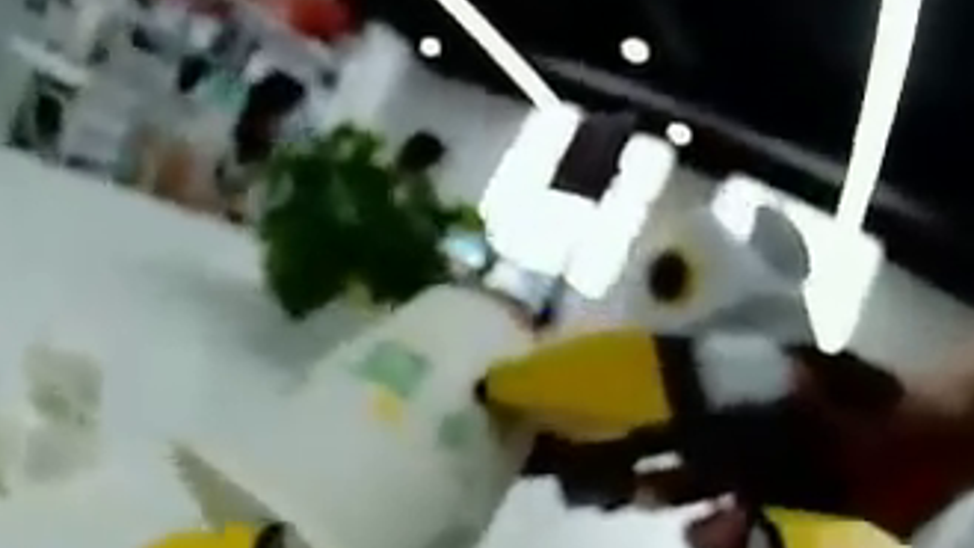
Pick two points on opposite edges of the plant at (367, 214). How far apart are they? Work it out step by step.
Actual span ≈ 24.8 cm
Opposite edges: (258, 230), (446, 204)
Apparent span = √((446 - 258)² + (230 - 204)²) = 190 px
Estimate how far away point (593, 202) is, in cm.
226.4
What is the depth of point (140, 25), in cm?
404.0
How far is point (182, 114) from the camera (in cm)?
261.7
